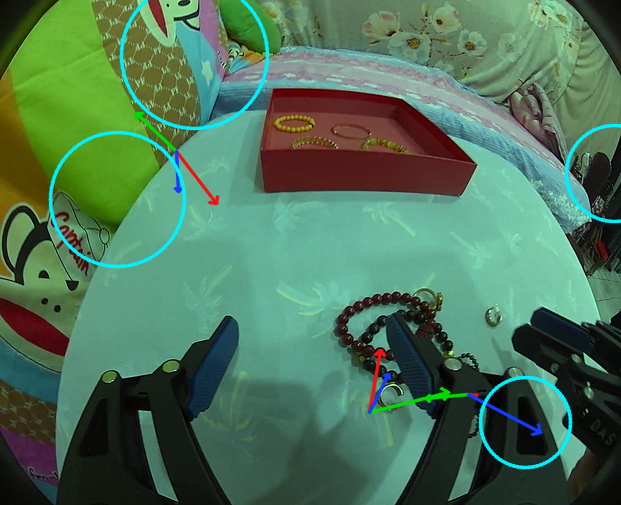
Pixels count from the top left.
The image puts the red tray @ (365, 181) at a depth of 229 millimetres.
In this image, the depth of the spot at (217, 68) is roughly 371 millimetres.
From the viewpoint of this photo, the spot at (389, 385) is 129 millimetres away.
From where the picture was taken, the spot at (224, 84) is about 404 millimetres away.
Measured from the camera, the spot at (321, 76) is 454 millimetres away.
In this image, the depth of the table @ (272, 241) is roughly 194 millimetres.
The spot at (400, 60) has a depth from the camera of 819 millimetres.
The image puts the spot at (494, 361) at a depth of 134 millimetres.
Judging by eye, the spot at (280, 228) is 203 millimetres from the camera.
